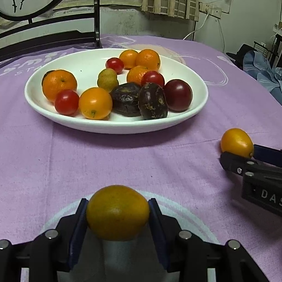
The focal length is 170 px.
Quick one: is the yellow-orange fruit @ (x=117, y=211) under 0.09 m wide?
yep
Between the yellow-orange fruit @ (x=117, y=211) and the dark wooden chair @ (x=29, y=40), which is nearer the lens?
Should be the yellow-orange fruit.
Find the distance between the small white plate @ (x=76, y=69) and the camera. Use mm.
Roughly 272 mm.
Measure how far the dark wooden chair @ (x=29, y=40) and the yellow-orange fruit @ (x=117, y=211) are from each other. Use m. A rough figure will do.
Best guess: 0.47 m.
